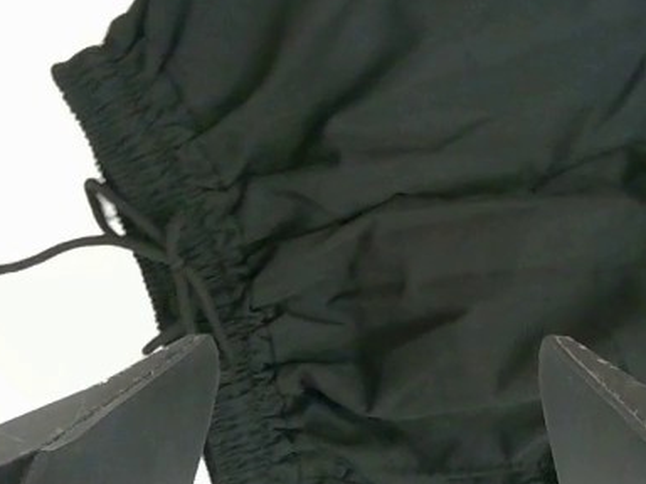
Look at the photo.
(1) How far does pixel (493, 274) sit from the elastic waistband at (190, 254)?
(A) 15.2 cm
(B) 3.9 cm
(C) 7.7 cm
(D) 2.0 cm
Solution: A
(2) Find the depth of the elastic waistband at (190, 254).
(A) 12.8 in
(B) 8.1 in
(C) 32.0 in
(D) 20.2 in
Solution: A
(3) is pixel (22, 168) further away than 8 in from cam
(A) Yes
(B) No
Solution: A
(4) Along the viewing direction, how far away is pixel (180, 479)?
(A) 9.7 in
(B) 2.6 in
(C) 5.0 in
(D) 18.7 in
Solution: C
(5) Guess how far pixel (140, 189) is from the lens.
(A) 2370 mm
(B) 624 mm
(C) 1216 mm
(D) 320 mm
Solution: D
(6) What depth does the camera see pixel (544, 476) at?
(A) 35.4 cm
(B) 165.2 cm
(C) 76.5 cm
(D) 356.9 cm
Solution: A
